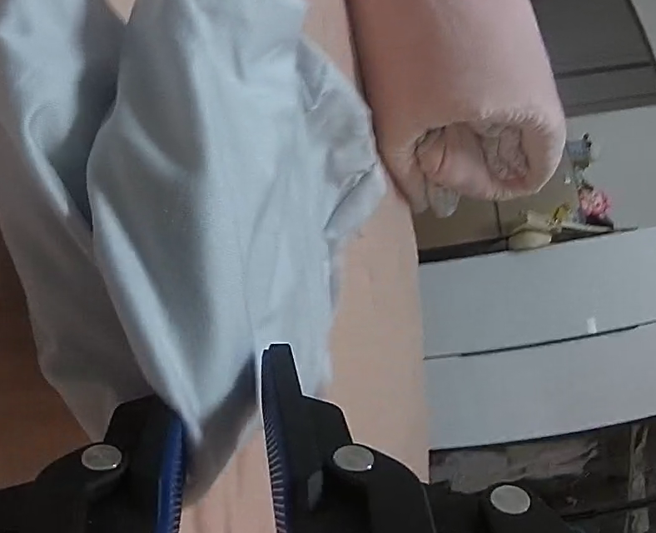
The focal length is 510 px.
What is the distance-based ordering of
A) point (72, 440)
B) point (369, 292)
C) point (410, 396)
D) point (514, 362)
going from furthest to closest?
point (514, 362), point (410, 396), point (369, 292), point (72, 440)

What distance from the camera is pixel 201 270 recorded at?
0.11 metres

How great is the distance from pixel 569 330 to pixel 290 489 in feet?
6.79

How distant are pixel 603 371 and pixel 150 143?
2135 millimetres

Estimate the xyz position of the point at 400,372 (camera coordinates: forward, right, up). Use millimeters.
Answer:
(959, 140, -200)

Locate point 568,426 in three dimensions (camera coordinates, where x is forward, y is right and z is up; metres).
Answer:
(1.858, 0.991, -0.648)

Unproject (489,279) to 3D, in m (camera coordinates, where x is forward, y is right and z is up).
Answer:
(1.993, 0.647, -0.058)

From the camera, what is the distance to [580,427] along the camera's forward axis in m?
1.84

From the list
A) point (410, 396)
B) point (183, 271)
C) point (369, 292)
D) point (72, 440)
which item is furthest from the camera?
point (410, 396)

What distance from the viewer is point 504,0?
2.766ft

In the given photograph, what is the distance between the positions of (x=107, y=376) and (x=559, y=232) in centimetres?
210.9

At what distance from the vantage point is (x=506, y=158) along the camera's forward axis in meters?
1.19

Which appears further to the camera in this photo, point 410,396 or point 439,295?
point 439,295

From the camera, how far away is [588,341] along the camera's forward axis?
1865 mm

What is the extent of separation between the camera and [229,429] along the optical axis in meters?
0.11

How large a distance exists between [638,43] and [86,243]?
10.359ft

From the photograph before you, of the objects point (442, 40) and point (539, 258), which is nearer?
point (442, 40)

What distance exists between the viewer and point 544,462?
75.03 inches

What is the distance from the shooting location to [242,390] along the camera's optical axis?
117mm

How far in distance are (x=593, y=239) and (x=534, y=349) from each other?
49.5cm

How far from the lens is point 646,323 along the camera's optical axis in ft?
5.92

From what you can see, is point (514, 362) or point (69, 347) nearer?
point (69, 347)
